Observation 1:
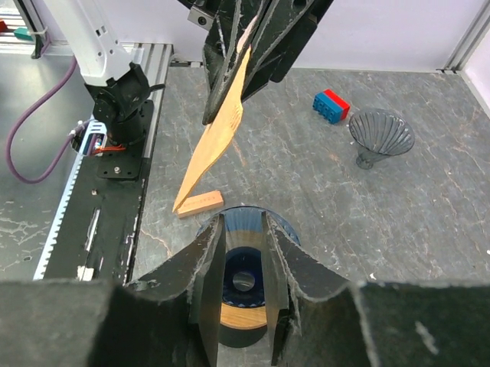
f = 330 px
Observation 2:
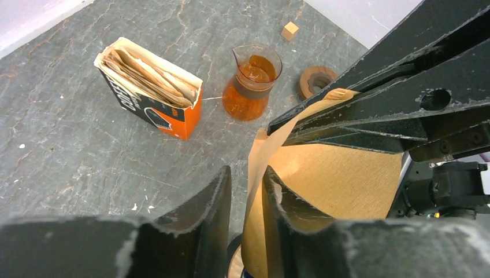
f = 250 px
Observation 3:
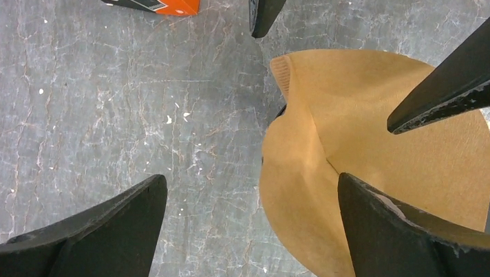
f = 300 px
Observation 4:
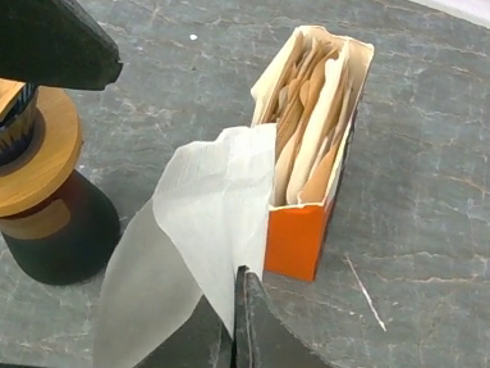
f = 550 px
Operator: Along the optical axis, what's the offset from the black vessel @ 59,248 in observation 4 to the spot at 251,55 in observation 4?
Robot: 15.0 cm
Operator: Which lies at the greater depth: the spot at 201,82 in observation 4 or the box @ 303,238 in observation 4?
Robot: the spot at 201,82 in observation 4
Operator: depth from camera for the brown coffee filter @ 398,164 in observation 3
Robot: 15.5 cm
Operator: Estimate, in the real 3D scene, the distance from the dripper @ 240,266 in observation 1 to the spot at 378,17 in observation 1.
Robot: 69.3 cm
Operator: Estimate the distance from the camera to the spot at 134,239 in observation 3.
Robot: 11.0 cm
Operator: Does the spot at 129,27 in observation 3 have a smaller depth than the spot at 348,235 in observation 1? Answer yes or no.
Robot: yes
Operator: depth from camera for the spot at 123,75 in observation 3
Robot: 40.4 cm
